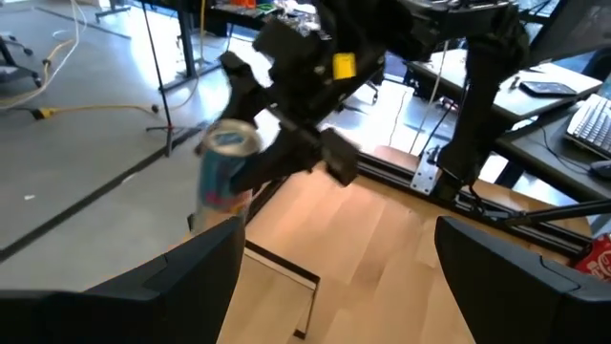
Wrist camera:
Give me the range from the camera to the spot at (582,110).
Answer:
1.033 m
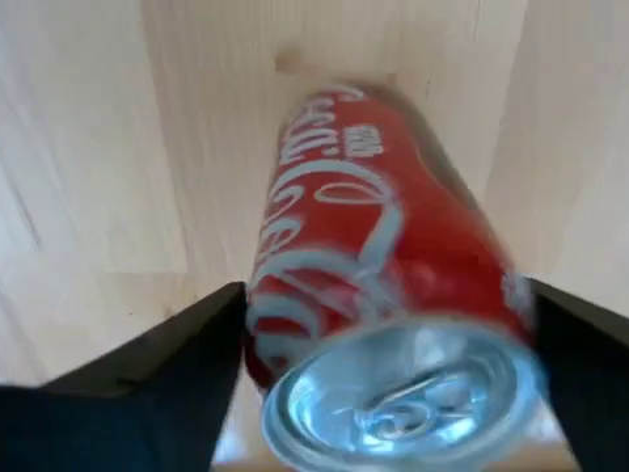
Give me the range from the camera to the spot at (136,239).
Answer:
0.205 m
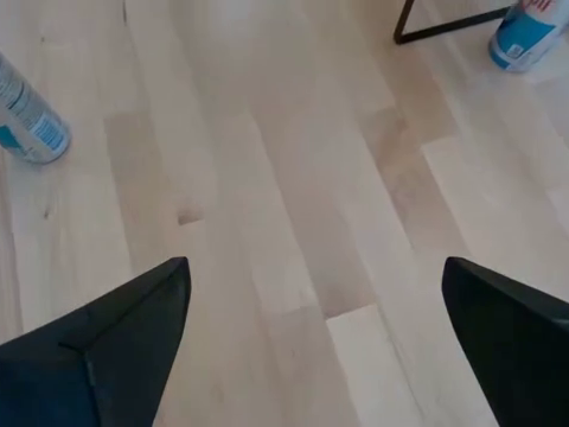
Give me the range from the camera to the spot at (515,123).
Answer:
0.379 m
